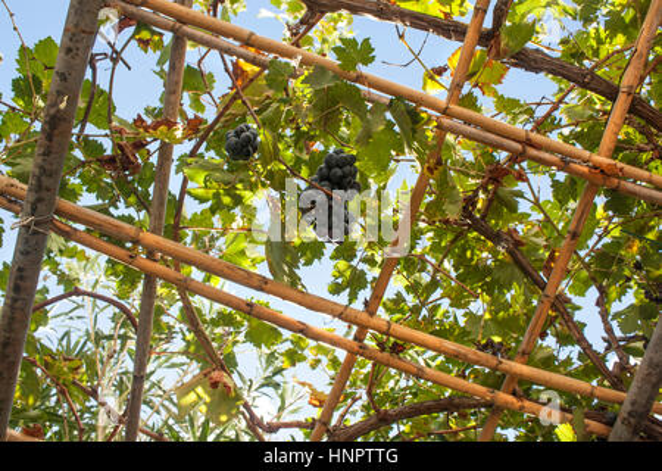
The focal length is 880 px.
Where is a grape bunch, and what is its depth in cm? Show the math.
Pixel: (331, 181)
Endpoints: (327, 237), (342, 149)
Size in pixels = √((342 - 327)² + (237 - 149)²) = 89 px
Real size ≈ 15.8 cm
Distance from the camera = focal length × real size / size in pixels = 880 × 15.8 / 89 = 156.2 cm
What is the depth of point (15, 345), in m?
1.540
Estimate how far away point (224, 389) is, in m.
1.834
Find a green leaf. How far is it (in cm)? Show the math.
Pixel: (283, 262)
Endpoints: (269, 239), (296, 286)
Size in pixels = √((296 - 269)² + (286 - 239)²) = 54 px
Real size ≈ 9.6 cm
Distance from the camera = focal length × real size / size in pixels = 880 × 9.6 / 54 = 156.4 cm
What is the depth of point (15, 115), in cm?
178.9
